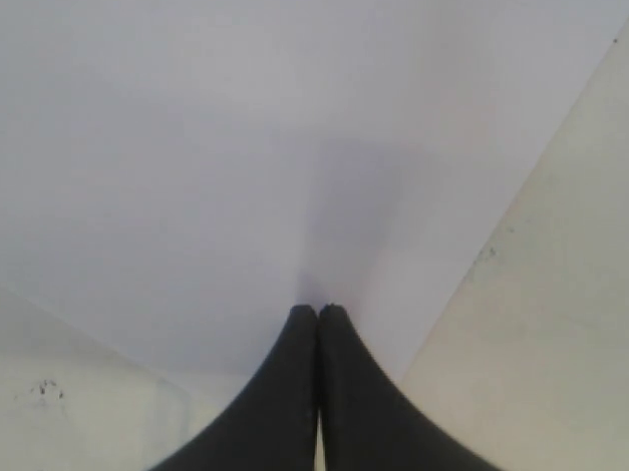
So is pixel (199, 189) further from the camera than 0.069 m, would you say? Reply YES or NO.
YES
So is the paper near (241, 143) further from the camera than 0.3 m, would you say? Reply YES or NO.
NO
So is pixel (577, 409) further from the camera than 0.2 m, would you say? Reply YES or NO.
NO
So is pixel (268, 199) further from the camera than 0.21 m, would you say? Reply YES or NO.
NO
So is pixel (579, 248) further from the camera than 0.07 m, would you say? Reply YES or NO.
YES
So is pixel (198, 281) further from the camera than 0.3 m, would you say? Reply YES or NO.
NO
